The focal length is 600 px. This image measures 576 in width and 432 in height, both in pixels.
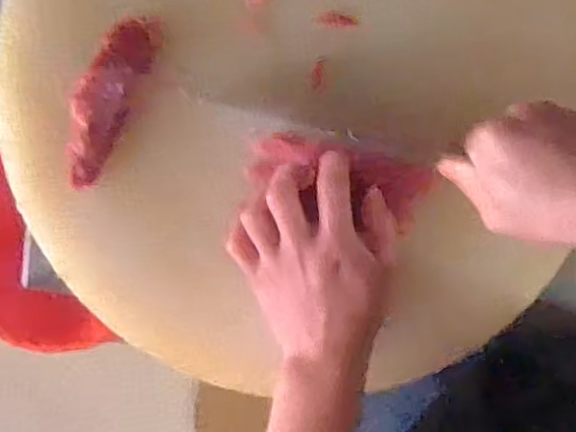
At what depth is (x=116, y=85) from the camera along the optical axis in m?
0.40

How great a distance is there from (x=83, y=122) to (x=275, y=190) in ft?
0.43

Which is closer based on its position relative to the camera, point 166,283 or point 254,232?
point 254,232

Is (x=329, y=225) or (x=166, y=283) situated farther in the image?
(x=166, y=283)

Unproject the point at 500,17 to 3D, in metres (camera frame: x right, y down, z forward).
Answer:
(0.149, -0.140, 0.400)

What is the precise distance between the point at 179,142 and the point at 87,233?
0.09 meters

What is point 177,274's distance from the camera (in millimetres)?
442

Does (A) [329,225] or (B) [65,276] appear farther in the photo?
(B) [65,276]

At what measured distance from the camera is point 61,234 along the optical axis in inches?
16.62

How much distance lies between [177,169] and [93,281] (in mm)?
98

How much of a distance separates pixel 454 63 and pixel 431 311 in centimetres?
17.8

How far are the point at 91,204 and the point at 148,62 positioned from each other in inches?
4.04

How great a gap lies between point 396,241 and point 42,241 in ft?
0.79

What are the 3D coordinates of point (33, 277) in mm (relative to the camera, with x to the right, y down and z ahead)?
(-192, 46, 485)

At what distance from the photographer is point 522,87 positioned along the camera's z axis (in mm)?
406

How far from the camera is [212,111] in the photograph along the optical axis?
0.42m

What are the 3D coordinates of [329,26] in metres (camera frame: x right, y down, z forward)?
(0.029, -0.131, 0.404)

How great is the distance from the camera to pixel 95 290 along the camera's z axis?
437 millimetres

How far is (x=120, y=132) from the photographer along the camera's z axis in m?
0.41

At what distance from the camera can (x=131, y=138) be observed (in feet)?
1.36

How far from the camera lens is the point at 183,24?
1.328ft
